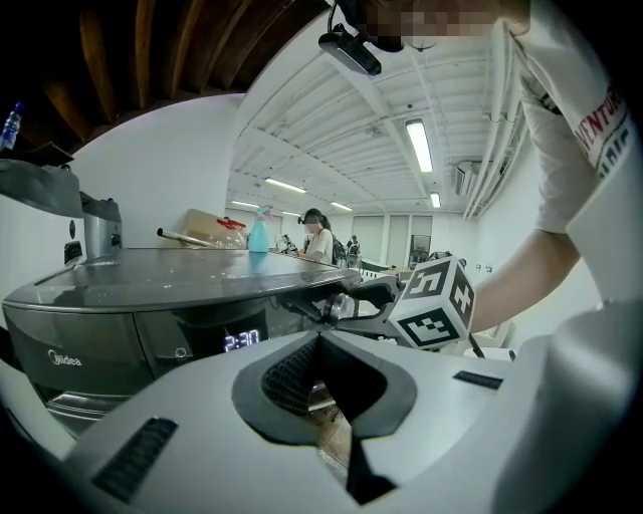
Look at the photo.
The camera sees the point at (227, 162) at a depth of 1.52 m.
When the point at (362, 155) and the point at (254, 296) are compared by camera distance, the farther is the point at (362, 155).
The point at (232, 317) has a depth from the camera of 0.14 m.
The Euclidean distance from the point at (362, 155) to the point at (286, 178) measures 2.18 m.
